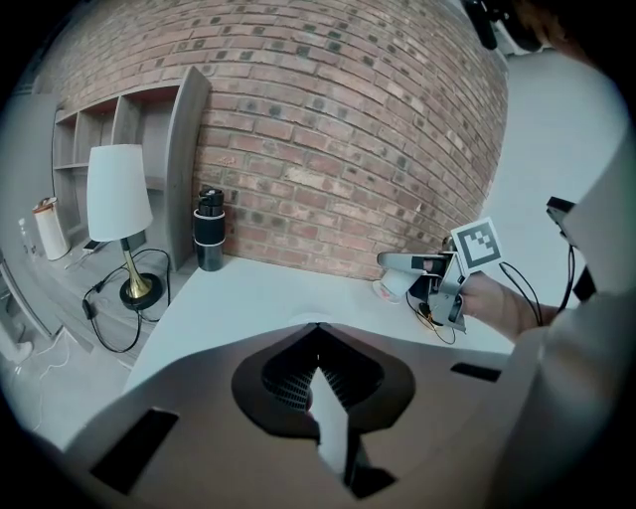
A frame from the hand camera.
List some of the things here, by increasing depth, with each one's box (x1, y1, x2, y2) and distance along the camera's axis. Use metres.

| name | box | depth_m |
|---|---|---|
| white cylindrical container | [372, 269, 421, 304] | 0.238 |
| black water bottle | [194, 188, 225, 271] | 0.351 |

